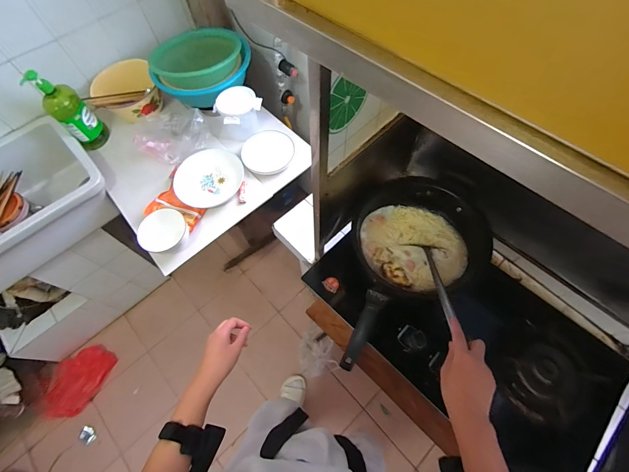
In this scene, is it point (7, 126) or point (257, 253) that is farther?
point (257, 253)

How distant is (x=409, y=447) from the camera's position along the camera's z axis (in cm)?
117.6

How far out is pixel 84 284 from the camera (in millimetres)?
1205

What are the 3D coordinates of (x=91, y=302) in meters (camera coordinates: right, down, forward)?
(-0.954, 0.287, 1.291)

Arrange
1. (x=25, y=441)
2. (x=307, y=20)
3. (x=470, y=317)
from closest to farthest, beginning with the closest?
1. (x=307, y=20)
2. (x=470, y=317)
3. (x=25, y=441)

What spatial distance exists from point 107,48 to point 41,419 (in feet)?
4.860

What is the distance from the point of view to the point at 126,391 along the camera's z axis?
1329mm

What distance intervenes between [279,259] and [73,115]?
3.206 feet

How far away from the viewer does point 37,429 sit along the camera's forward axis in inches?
49.19

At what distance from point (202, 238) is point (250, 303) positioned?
700 millimetres

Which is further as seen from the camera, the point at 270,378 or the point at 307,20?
the point at 270,378

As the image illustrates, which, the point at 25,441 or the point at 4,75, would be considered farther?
the point at 25,441

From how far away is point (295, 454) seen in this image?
475mm

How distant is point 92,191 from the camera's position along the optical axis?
37.12 inches

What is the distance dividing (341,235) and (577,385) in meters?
0.641

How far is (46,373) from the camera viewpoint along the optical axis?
132.3 centimetres

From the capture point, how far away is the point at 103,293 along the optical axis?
130.2cm

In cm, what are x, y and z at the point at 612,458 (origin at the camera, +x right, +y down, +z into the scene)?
(60.0, 44.7, 60.7)

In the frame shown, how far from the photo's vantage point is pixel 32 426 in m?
1.235

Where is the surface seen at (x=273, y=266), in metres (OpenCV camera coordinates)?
(-0.211, 0.159, 1.553)

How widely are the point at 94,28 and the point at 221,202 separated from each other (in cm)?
72.5

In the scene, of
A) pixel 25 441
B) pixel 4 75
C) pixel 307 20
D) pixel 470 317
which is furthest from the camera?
pixel 25 441

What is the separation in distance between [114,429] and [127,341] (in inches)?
14.01
